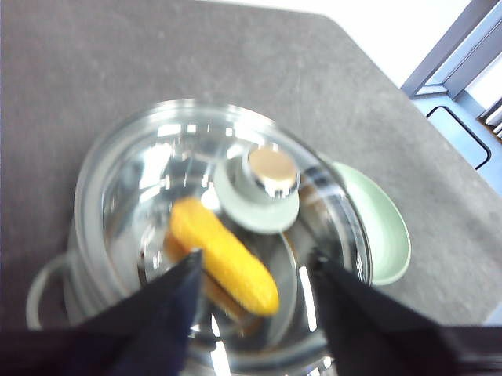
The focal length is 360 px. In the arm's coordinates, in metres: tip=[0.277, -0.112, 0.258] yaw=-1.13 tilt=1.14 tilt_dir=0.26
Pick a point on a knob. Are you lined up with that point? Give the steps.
Knob: at (271, 174)
Where the gripper would land if lowered vertically: below the picture
Offset right in the picture ≈ 0.030 m
Offset up in the picture ≈ 0.104 m
Picture right, in the arm's axes = (cos(yaw), sin(yaw)) = (cos(-1.13), sin(-1.13)) = (0.427, -0.904)
Picture up, in the arm's axes = (-sin(yaw), cos(yaw)) = (0.904, 0.427)
Move = offset right · picture right + offset up · picture up = 0.030 · (0.427, -0.904) + 0.104 · (0.904, 0.427) = (0.107, 0.017) m
New position = tip + move = (0.277, -0.112) + (0.107, 0.017) = (0.384, -0.095) m
Length of the move = √(0.107² + 0.017²) = 0.108 m
Lined up (within 0.02 m)? 0.108 ≥ 0.02, so no
